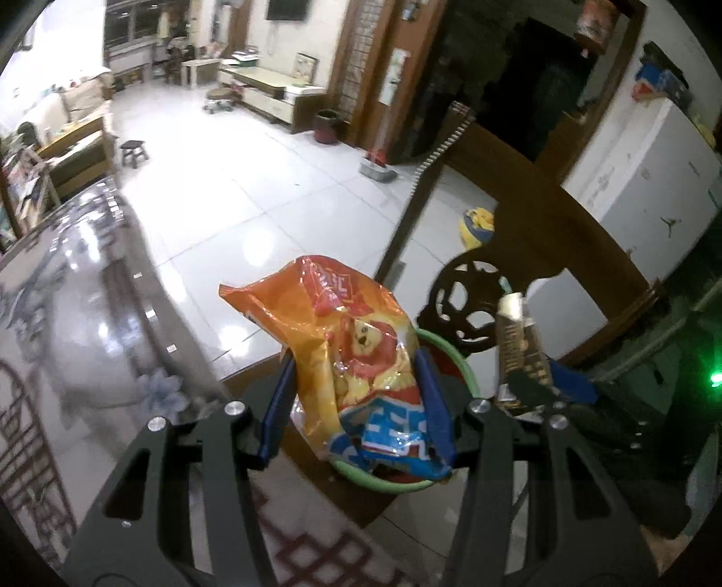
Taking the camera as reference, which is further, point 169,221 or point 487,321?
point 169,221

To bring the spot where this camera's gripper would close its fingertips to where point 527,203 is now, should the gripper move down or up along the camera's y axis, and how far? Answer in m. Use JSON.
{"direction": "up", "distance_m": 0.151}

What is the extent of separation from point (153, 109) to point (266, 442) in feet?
13.432

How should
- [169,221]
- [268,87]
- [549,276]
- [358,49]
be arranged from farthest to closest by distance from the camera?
1. [268,87]
2. [358,49]
3. [169,221]
4. [549,276]

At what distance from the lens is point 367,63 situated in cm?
165.1

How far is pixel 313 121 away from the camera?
2.249 metres

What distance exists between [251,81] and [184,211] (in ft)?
6.304

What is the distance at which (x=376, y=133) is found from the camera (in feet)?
6.733

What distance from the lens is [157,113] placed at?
218.6 cm

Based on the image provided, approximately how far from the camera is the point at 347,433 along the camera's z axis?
9.8 cm

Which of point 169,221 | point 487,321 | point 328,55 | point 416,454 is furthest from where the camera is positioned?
point 328,55

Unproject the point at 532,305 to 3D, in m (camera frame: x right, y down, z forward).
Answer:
(0.911, 0.117, 1.251)

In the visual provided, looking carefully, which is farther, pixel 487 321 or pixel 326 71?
pixel 326 71

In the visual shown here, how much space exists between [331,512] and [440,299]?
0.402 m

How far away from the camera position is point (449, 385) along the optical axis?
9.0cm

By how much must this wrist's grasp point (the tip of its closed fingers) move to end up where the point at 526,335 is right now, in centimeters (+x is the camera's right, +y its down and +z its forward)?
(12.4, 0.4, 4.6)

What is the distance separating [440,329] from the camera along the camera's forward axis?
1.689ft

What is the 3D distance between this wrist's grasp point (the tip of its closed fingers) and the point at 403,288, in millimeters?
1268

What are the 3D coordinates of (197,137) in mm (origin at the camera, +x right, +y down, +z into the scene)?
(-1427, -1288, 1904)

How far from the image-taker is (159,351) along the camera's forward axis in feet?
0.758

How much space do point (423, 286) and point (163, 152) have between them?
7.453 feet

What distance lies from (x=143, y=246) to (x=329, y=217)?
1312 mm

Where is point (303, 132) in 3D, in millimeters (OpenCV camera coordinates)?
(-514, -1395, 2254)

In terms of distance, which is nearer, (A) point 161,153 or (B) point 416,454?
(B) point 416,454

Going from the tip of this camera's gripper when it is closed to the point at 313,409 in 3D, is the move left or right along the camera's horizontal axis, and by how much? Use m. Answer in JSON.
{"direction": "left", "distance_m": 0.018}

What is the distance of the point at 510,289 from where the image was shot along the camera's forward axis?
40.0 cm

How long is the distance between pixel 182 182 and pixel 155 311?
5.690 ft
